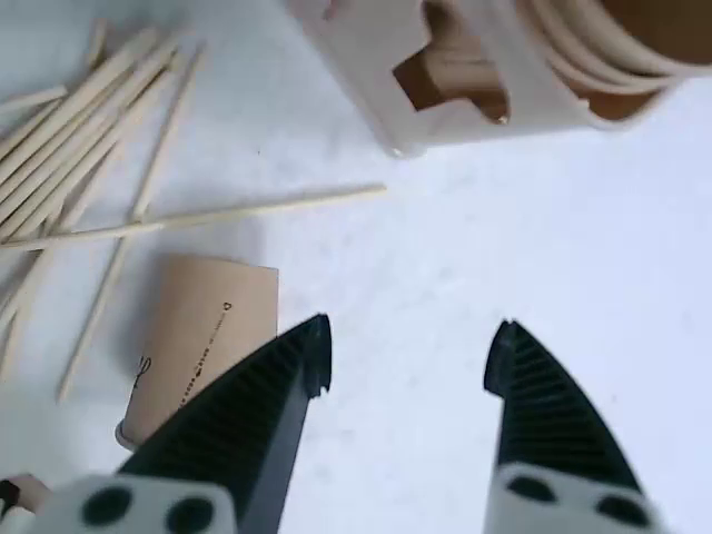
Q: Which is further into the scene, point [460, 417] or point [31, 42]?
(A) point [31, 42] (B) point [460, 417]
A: B
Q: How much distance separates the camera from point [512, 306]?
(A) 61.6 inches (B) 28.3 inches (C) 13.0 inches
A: C
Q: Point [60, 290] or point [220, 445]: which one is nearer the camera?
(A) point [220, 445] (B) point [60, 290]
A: A
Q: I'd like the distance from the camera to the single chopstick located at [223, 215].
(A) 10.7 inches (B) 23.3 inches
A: A
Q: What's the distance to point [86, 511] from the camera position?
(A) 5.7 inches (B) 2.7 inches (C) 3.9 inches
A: B
